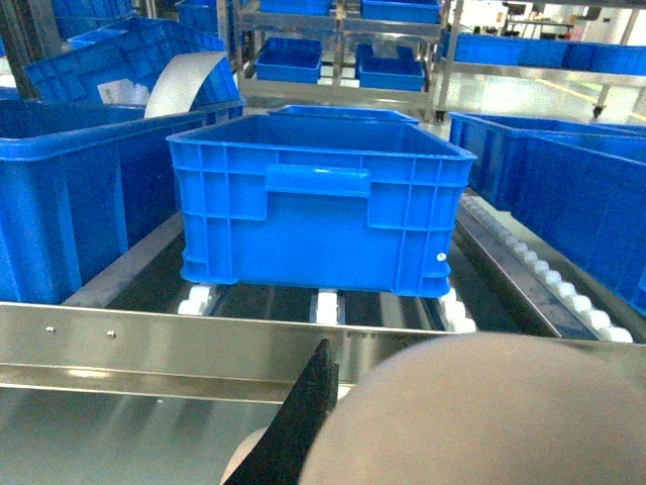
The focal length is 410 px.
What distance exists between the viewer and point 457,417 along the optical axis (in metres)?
0.062

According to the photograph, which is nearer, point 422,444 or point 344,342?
point 422,444

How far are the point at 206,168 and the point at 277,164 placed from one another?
73 mm

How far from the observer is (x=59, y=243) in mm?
378

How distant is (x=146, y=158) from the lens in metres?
0.534

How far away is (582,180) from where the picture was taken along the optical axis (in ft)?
1.949

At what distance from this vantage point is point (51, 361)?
39.5 centimetres

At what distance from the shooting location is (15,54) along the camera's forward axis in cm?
84.5

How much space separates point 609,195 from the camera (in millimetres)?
539

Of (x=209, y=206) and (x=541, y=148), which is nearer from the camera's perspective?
(x=209, y=206)

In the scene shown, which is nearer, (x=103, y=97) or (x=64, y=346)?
(x=64, y=346)

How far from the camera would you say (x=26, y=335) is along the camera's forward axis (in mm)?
380

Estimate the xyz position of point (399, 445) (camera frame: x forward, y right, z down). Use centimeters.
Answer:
(6.3, 1.1, 3.0)

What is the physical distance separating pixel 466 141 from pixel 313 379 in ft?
3.569

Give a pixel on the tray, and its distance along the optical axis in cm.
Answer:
[318,237], 43.7 cm

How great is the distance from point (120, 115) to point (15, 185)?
0.491 m

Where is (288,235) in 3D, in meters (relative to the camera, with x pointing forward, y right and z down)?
(0.437, -0.046, -0.017)

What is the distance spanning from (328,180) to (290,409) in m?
0.324
